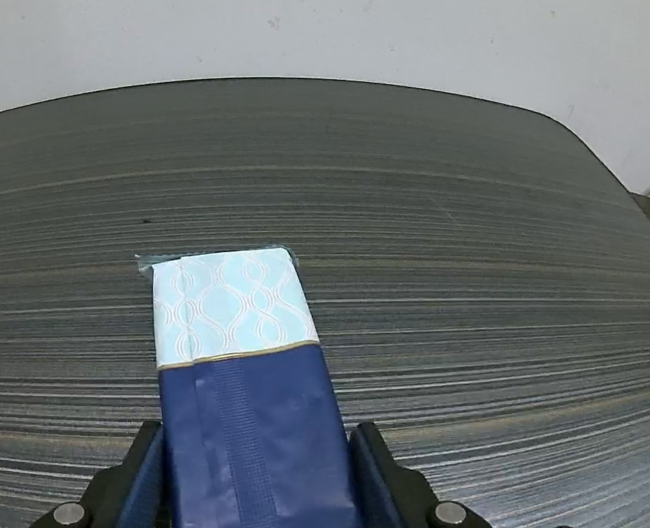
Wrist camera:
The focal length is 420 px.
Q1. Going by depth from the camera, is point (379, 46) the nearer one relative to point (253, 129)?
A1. no

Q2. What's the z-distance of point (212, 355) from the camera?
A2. 11.1 cm

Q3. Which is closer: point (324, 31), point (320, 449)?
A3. point (320, 449)

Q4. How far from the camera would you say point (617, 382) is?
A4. 15.6 cm

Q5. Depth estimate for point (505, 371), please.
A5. 15.2 cm

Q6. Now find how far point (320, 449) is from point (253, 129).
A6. 21.6 cm

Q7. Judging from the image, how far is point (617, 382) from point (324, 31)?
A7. 32.0 cm

